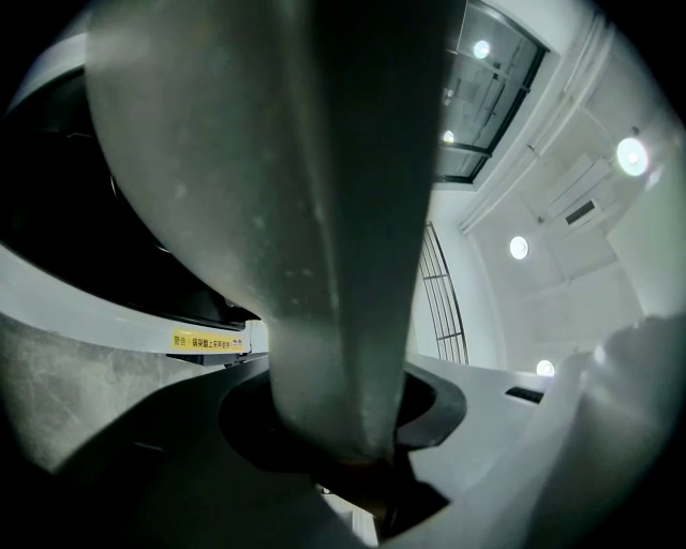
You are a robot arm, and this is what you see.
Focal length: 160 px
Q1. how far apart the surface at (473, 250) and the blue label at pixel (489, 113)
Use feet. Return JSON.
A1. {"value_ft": null}

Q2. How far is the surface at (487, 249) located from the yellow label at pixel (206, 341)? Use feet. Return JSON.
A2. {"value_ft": 17.4}

